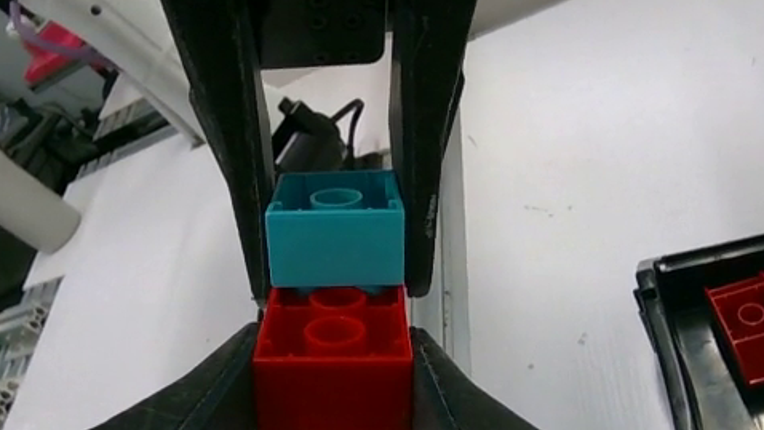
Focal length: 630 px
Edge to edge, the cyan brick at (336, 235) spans 3.1cm.
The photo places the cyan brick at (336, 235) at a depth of 14.4cm.
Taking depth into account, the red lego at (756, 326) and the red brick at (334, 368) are 31.1cm apart.
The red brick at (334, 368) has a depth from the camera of 12.2cm.
